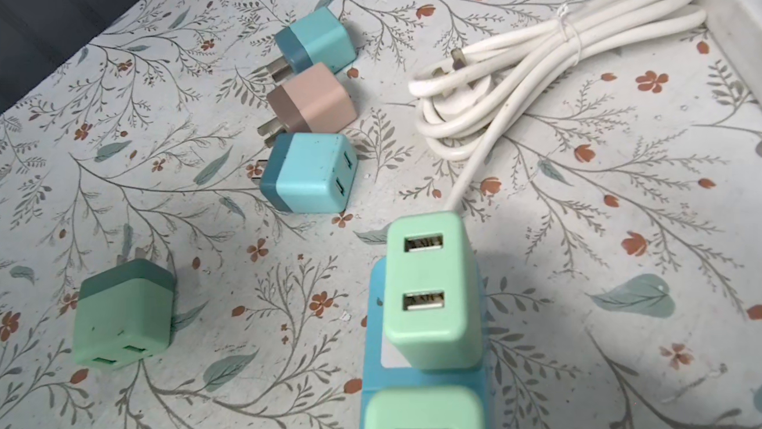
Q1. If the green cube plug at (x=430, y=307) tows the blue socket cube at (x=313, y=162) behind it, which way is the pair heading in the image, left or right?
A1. right

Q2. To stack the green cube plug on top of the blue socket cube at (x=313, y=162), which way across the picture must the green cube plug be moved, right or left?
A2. left

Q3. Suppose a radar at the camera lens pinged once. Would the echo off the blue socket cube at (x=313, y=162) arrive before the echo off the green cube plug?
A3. no

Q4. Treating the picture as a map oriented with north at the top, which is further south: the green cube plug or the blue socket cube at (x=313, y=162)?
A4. the green cube plug

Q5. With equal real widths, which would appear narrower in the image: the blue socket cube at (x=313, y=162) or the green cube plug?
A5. the blue socket cube

